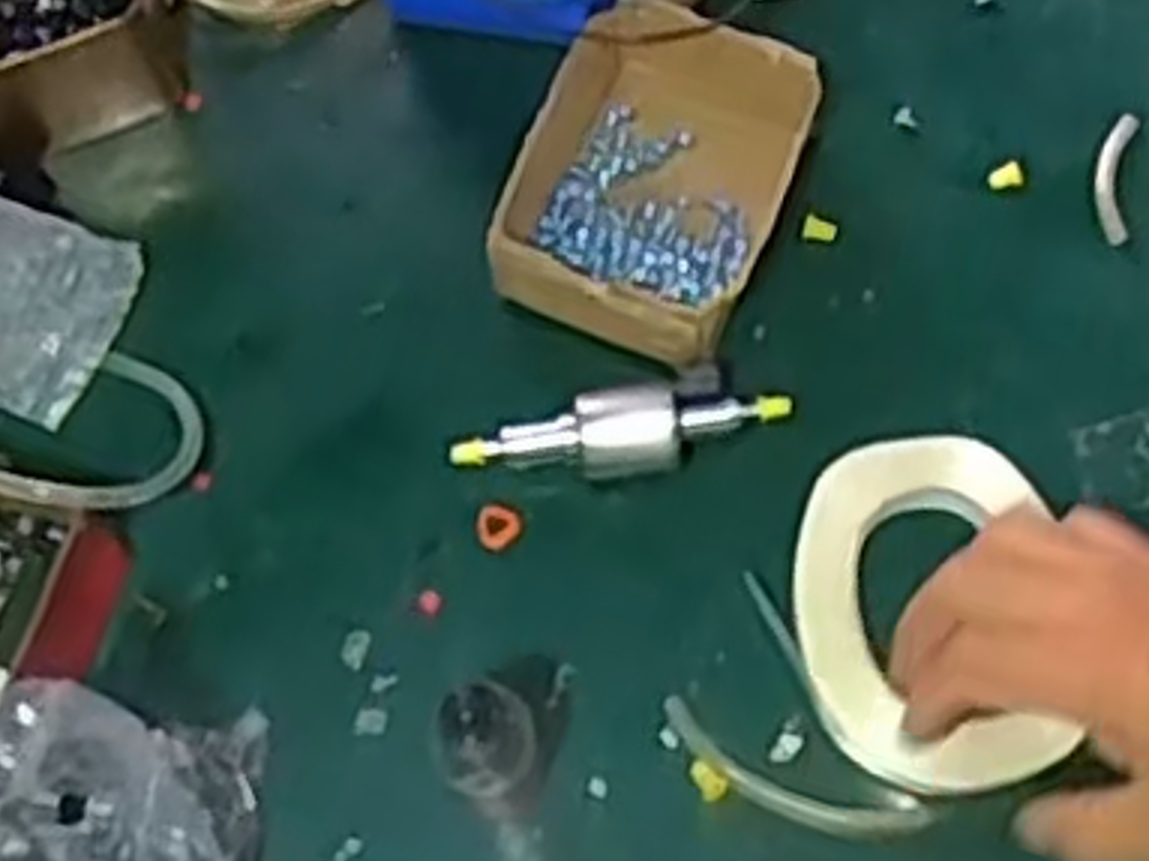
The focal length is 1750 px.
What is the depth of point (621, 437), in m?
0.68
